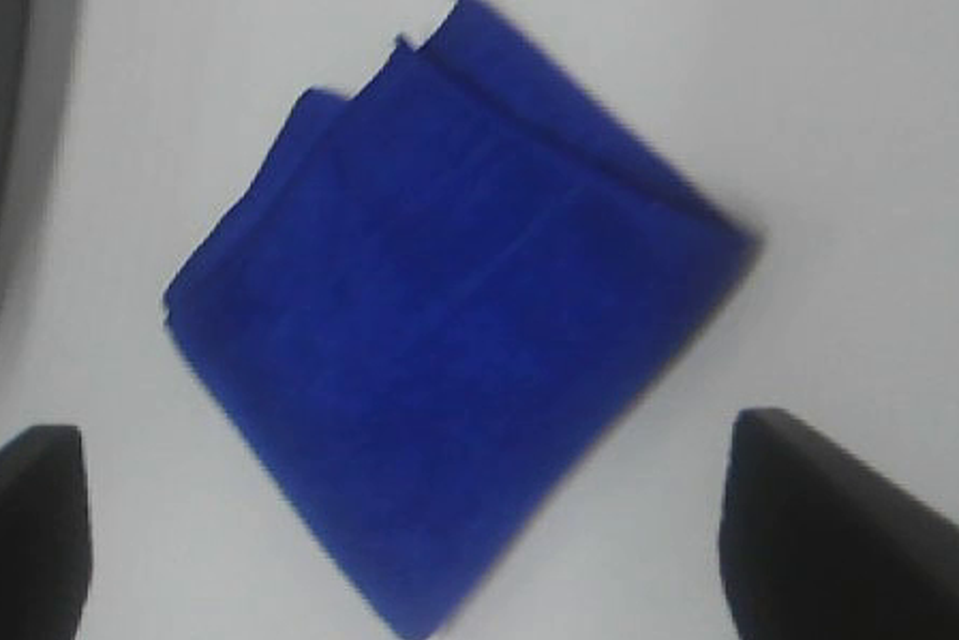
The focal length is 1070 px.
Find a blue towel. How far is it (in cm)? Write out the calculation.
Location: (454, 266)
Edges: (272, 472), (593, 105)
Apparent size = √((593 − 272)² + (472 − 105)²) = 488 px
True size ≈ 17.8 cm
Distance = focal length × true size ÷ apparent size = 1070 × 17.8 ÷ 488 = 39.0 cm
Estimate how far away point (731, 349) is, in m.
0.342
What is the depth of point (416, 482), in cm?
36.5
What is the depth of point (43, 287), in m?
0.493
